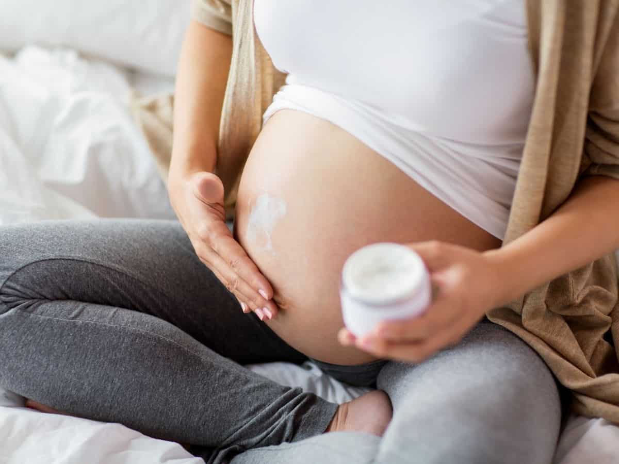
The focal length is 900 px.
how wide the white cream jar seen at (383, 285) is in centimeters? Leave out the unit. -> 7.3
